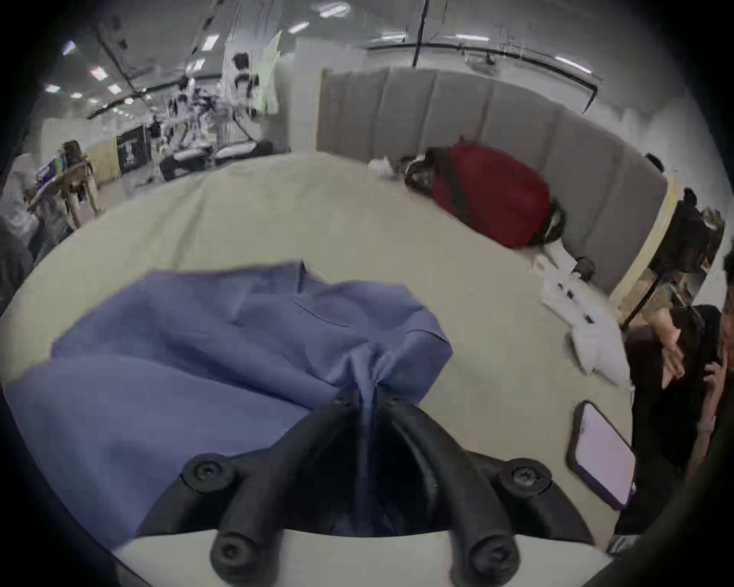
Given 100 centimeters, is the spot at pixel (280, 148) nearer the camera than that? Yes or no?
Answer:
no
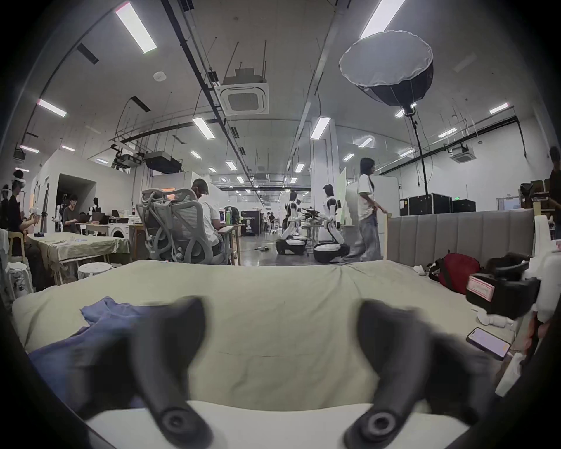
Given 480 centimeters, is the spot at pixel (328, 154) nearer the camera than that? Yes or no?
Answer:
no
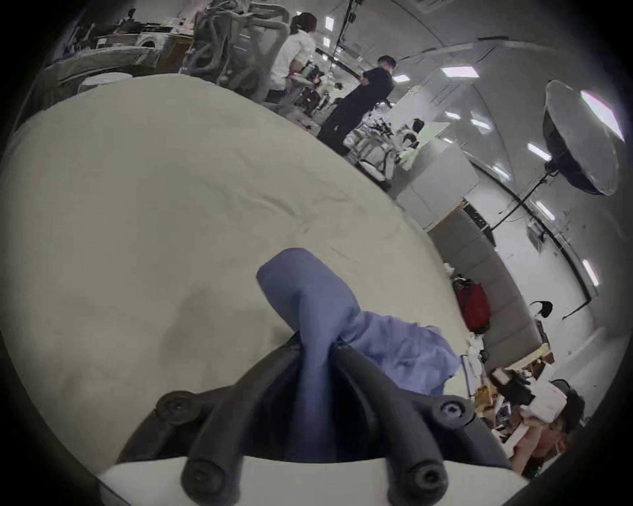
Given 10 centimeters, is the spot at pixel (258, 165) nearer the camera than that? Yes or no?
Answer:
no
